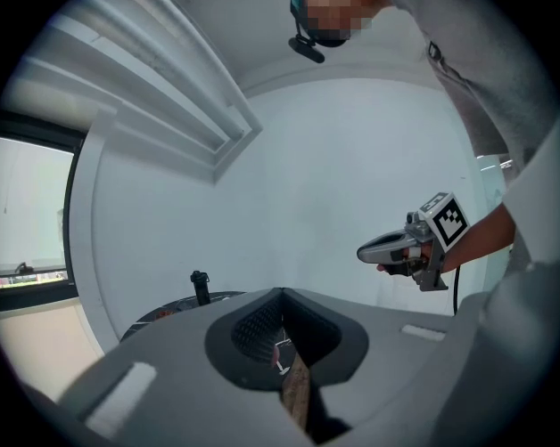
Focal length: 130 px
Query: Which object, the surface at [222, 265] or the surface at [221, 112], has more distance to the camera? Reply in plain English.
Result: Depth comparison of the surface at [222, 265] and the surface at [221, 112]: the farther is the surface at [222, 265].
Query: Estimate the camera's range to the surface at [370, 235]. Reply in plain English.
Result: Seen from the camera, the surface at [370, 235] lies at a depth of 812 millimetres.
Query: The surface at [367, 272] is how far from the camera? Reply in plain English.
Result: The surface at [367, 272] is at a depth of 811 millimetres.
Query: Camera-to-surface at [284, 256] range? Reply in plain English.
Result: In camera coordinates, the surface at [284, 256] has a depth of 991 millimetres.
Query: How far does the surface at [376, 164] sit from the surface at [367, 272]? Reply in plain English.
Result: A string stretched from the surface at [367, 272] to the surface at [376, 164] would measure 768 millimetres.
Query: Work out how far the surface at [313, 231] is from the camera's viewpoint. Reply in plain English.
Result: The distance from the camera to the surface at [313, 231] is 930 millimetres.
